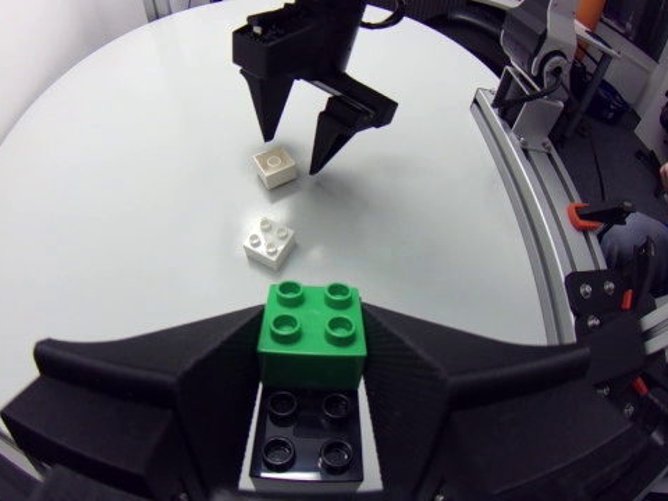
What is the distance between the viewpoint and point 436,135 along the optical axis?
0.349 metres

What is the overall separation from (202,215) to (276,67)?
0.515 feet

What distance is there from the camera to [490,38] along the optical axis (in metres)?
0.654

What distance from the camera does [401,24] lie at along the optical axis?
532 mm

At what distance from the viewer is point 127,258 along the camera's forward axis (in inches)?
9.85

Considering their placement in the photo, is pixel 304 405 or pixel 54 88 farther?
pixel 54 88

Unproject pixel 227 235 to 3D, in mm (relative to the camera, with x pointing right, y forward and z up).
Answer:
(-94, 268, 12)

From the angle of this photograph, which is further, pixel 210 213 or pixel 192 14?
pixel 192 14

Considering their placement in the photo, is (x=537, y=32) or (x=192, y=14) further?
(x=192, y=14)

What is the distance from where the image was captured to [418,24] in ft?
1.780

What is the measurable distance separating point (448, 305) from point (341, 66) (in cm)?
21.4

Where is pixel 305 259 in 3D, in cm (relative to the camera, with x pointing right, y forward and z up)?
(-2.4, 26.3, -0.8)

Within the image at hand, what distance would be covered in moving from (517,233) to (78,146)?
1.852ft

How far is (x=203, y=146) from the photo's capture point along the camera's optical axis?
12.63 inches

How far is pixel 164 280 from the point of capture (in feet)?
0.800

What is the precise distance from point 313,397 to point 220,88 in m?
0.422

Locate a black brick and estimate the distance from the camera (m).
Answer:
[304, 427], 0.090 m

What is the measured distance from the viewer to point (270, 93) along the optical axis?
0.260 meters
